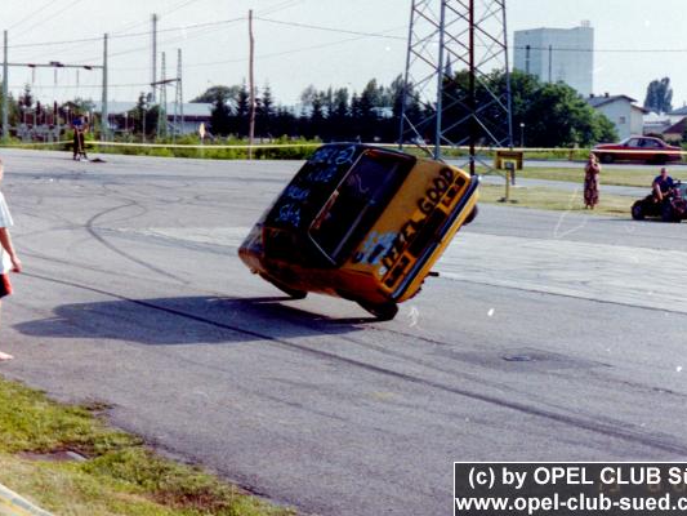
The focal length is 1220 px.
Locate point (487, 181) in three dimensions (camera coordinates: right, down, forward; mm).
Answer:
(5954, -3163, 50504)

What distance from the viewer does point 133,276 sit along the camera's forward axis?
16.1 m

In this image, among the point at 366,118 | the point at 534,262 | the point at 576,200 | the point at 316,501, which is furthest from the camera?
the point at 366,118

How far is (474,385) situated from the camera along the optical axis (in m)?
9.68

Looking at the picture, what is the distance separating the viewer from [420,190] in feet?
42.0

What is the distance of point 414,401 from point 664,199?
24059 mm

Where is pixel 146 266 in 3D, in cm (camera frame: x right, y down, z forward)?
(-281, 12, 1742)

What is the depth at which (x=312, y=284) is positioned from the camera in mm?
13061

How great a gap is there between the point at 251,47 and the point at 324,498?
7337cm

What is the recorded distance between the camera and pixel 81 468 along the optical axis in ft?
23.2

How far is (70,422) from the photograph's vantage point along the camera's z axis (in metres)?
8.19

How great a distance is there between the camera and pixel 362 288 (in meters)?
12.6

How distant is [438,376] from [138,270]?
7811mm

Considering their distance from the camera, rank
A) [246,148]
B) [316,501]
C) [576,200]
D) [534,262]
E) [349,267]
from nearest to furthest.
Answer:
[316,501]
[349,267]
[534,262]
[576,200]
[246,148]

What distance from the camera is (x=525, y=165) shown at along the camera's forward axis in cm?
6562

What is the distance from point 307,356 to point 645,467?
13.8 feet

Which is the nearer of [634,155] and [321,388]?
[321,388]

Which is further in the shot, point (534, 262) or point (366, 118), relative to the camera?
point (366, 118)

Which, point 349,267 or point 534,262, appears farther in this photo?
point 534,262

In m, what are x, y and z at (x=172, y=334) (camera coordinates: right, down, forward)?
(-1.65, 0.74, 11.76)

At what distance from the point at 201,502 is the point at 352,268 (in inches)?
240

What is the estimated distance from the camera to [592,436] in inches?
316

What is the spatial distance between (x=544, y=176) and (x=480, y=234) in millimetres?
30339
